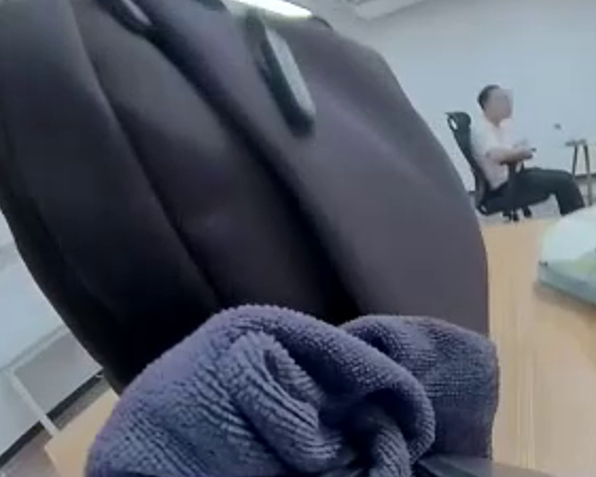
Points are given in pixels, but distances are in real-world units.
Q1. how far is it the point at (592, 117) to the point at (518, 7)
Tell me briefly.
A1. Roughly 5.5 feet.

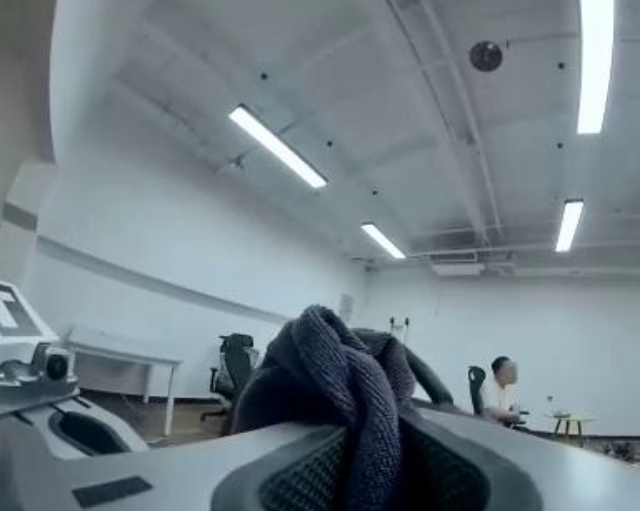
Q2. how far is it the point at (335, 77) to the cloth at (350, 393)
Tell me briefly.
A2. Roughly 9.3 feet.

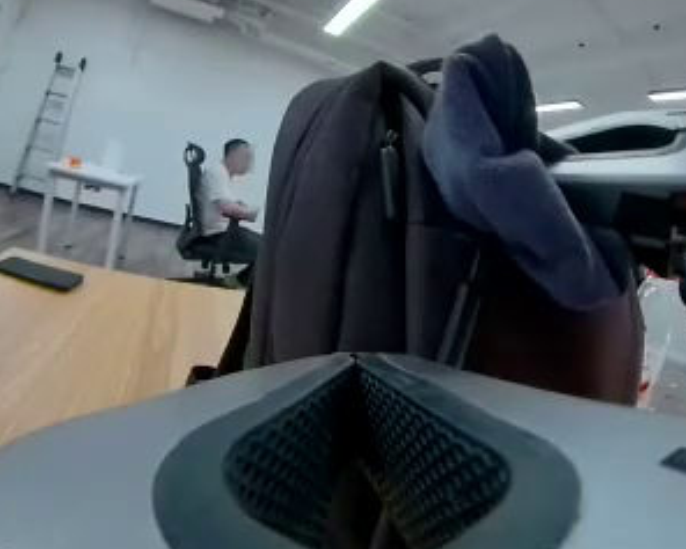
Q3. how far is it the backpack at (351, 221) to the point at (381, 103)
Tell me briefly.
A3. Roughly 0.2 feet.

